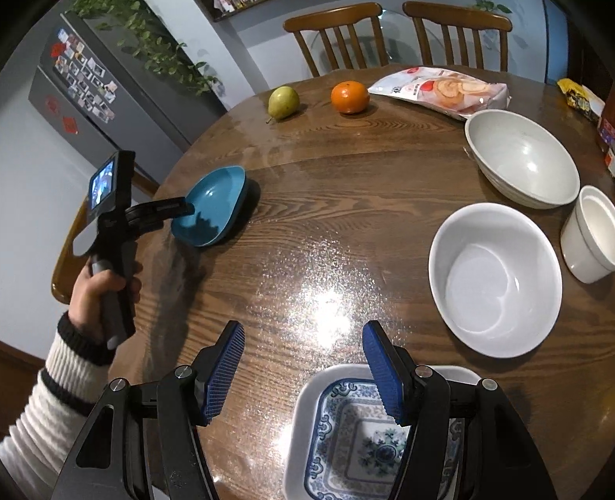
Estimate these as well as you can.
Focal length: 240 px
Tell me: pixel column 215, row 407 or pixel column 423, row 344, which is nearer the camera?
pixel column 215, row 407
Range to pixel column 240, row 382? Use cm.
19.7
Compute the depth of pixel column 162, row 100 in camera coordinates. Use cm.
83.3
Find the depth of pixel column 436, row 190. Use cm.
22.2
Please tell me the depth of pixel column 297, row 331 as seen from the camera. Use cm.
20.4
